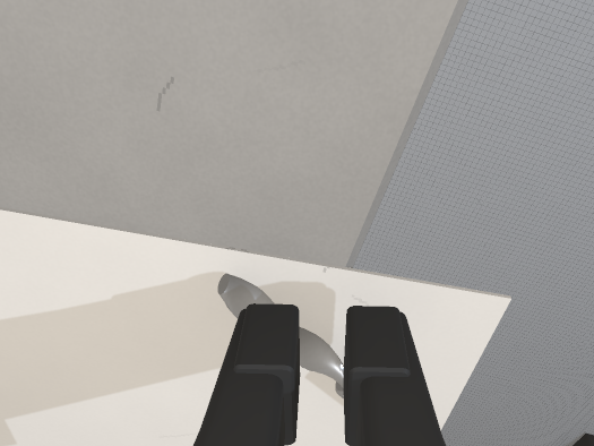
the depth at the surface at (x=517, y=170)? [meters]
0.859 m.
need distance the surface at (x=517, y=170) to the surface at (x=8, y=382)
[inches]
34.8 in.
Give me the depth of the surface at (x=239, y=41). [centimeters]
7.6 cm.
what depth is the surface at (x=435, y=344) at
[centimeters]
10.8 cm.
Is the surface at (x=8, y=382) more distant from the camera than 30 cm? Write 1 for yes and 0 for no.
0
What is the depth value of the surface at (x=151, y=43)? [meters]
0.077 m.
